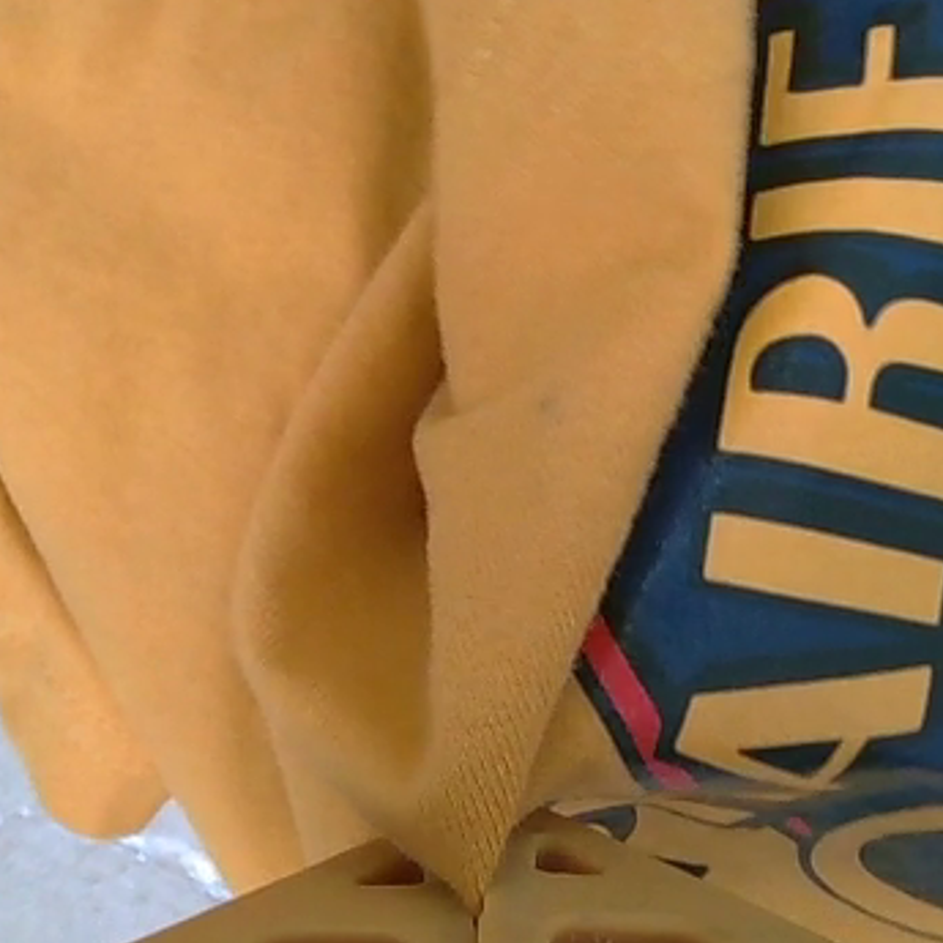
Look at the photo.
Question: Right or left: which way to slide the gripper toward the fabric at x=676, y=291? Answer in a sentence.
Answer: To center on the fabric at x=676, y=291, the arm must translate right.

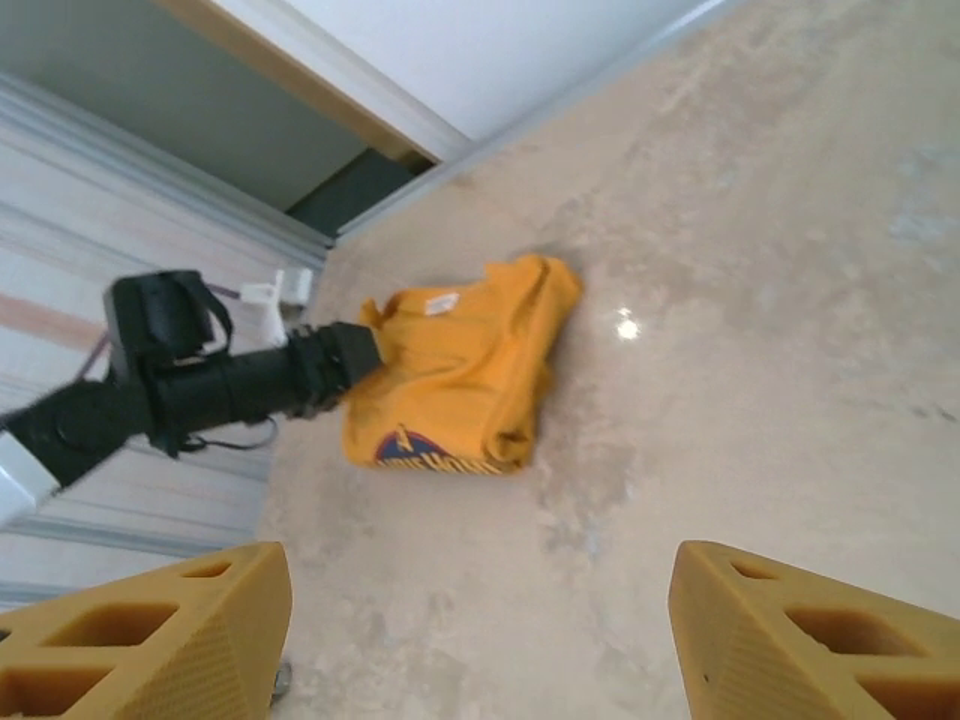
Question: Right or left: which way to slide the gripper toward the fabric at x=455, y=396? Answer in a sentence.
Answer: To center on the fabric at x=455, y=396, the arm must translate left.

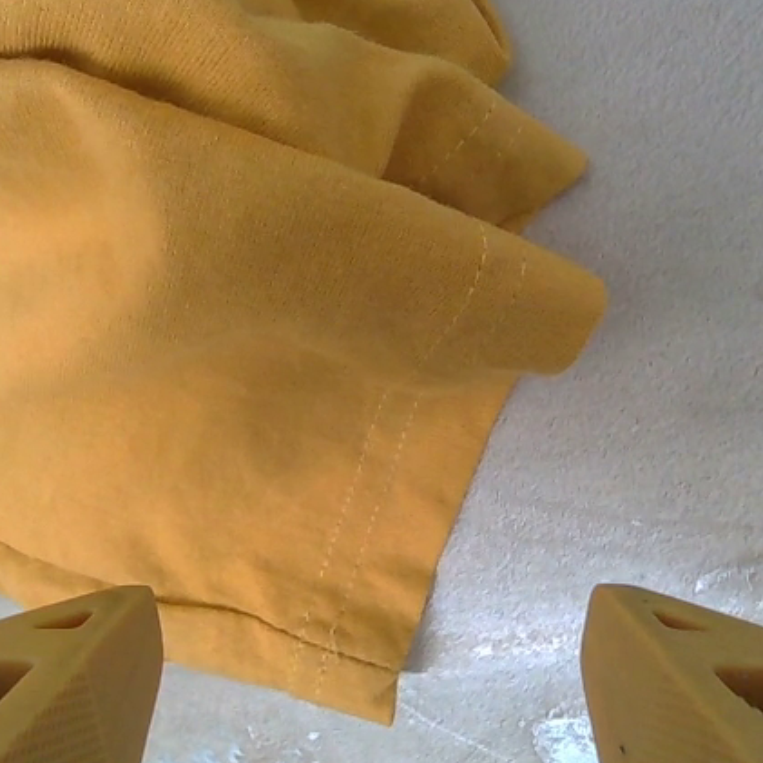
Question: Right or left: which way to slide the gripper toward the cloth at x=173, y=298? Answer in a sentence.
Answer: To center on the cloth at x=173, y=298, the arm must translate left.

